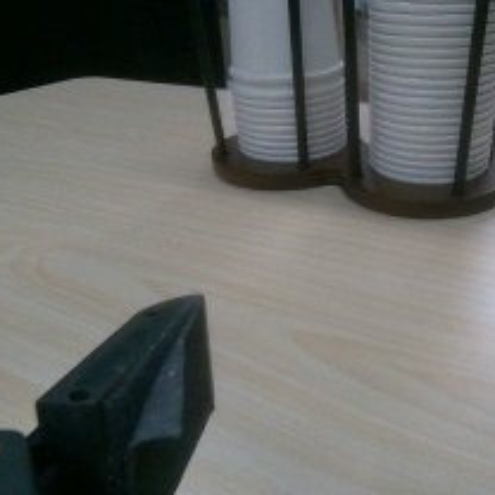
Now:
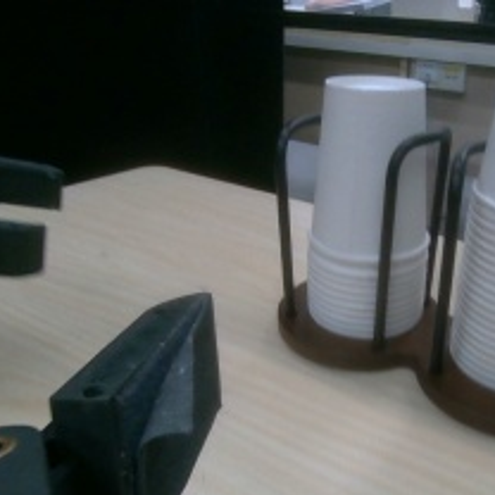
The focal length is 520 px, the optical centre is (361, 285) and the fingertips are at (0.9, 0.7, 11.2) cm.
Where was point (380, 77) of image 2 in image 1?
out of view
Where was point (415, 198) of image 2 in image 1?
[320, 15]
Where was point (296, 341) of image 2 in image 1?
[229, 172]
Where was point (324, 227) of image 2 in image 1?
[240, 54]
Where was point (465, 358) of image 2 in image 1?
[378, 158]
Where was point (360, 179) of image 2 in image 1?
[267, 4]
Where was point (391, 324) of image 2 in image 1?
[313, 146]
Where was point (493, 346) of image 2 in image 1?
[400, 137]
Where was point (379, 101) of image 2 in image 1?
out of view
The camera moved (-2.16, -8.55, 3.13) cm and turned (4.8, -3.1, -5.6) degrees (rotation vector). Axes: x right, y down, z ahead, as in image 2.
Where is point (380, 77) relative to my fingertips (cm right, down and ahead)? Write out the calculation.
Match in image 1: out of view, so can't triangulate
Depth by eye ≈ 29.5 cm
Right of the camera = (x - centre x) * depth / focal length = (380 - 361) * 29.5 / 520 = 1.1 cm
Down from the camera = (y - centre y) * depth / focal length = (77 - 285) * 29.5 / 520 = -11.8 cm
Offset = (right, down, depth) - fingertips = (1.1, -11.8, 29.5) - (0.9, 0.7, 11.2) = (0.2, -12.5, 18.3) cm
Is that point where the fingertips would close? no
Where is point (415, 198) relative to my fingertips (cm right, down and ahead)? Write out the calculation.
Match in image 1: (320, 15)
Lens distortion: small
Corrected for the turn = (320, 15) rotated by (-4.8, 3.1, 5.6) degrees = (373, 67)
Disparity in y = 67 - 198 = -131 px
Pixels from centre = 67 - 285 = -218 px
Depth = (focal length * move down - pixels from centre * move ahead) / disparity = (520 * (-8.55) - (-218) * 3.13) / (-131) = (-4446 - (-682.34)) / (-131) = -3763.66 / (-131) = 28.7 cm
Right of the camera = (x - centre x) * depth / focal length = (415 - 361) * 28.7 / 520 = 3.0 cm
Down from the camera = (y - centre y) * depth / focal length = (198 - 285) * 28.7 / 520 = -4.8 cm
Offset = (right, down, depth) - fingertips = (3.0, -4.8, 28.7) - (0.9, 0.7, 11.2) = (2.1, -5.5, 17.5) cm
Is that point where the fingertips would close? no
